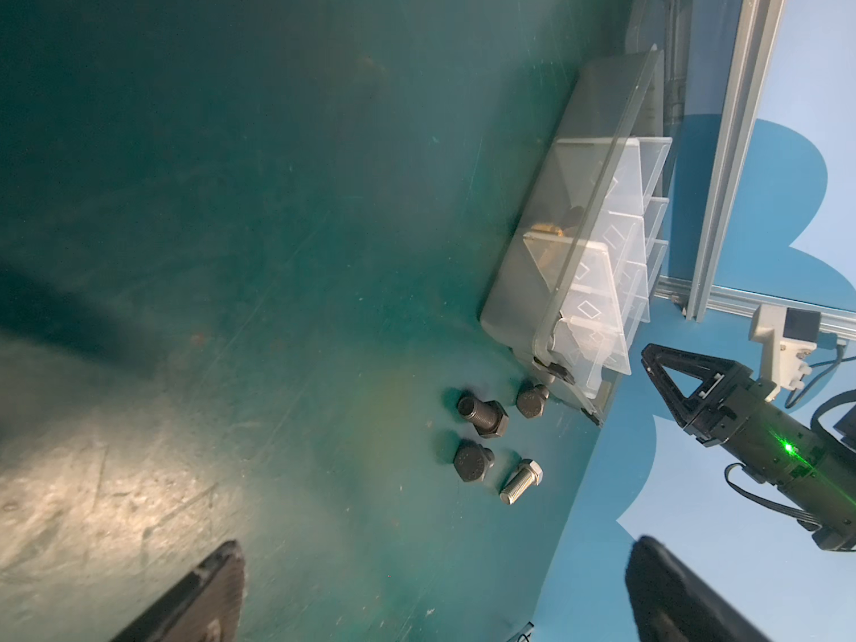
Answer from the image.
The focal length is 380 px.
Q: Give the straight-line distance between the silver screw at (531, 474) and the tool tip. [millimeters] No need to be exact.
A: 317 millimetres
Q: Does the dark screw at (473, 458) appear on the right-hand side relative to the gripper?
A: yes
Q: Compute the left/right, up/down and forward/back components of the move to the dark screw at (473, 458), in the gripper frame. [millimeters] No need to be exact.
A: right 24 millimetres / down 119 millimetres / forward 136 millimetres
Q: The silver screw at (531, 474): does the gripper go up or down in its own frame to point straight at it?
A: down
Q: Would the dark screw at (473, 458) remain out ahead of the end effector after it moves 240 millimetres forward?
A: no
